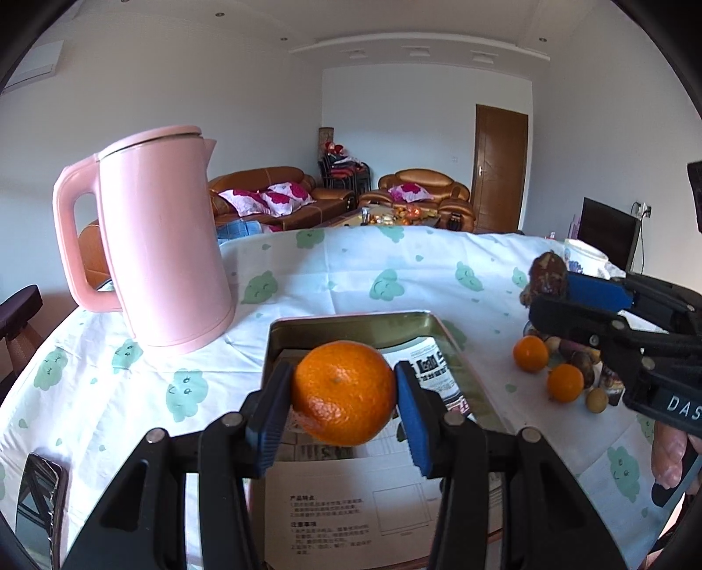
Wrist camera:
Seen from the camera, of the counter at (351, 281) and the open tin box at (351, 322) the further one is the counter.
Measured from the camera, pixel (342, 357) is 4.2 in away.
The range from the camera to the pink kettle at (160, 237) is 7.9 in.
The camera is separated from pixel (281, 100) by 115.2 in.
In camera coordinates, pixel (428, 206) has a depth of 121.1 in.
